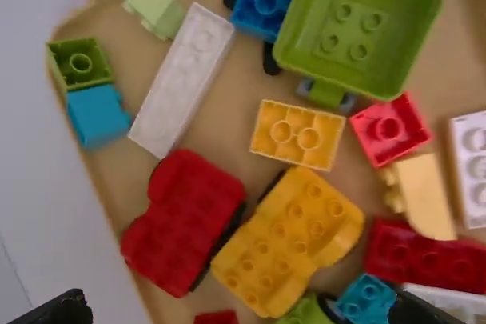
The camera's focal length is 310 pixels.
Input: Taking the top-left corner as the origin, which would have the maximum y pixel coordinate, the white brick at 183,81 or the small red brick at 390,130?
Output: the small red brick
Input: If the white brick at 183,81 and the yellow brick at 297,134 are sorted by x with reverse=True, which ends up last, the yellow brick at 297,134 or the white brick at 183,81?
Output: the white brick
Input: Rotate the picture so its left edge becomes the top. Is the yellow brick at 297,134 now below or above the small red brick at 390,130?
Output: above
Input: After swapping the small red brick at 390,130 with the white brick at 183,81, is the small red brick at 390,130 on the right or left side of the white brick at 183,81, as seen by the camera?
Output: left
